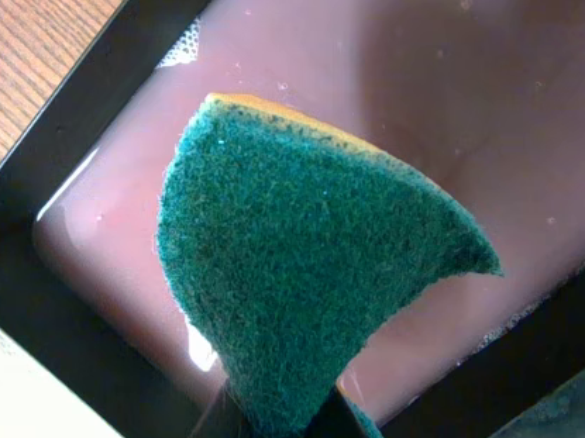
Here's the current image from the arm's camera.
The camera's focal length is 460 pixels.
The picture puts the surface at x=350, y=172 at a depth of 6 cm.
In camera coordinates, the surface at x=57, y=238 has a depth of 20 cm.
In camera coordinates, the surface at x=343, y=418 has a depth of 7 cm.
The vector from the surface at x=291, y=235 to the surface at x=57, y=238 has a length of 17 cm.
In this image, the surface at x=33, y=30 is behind the surface at x=224, y=142 by roughly 12 cm.
A string stretched from the surface at x=350, y=172 to the surface at x=451, y=368 would measure 16 cm.
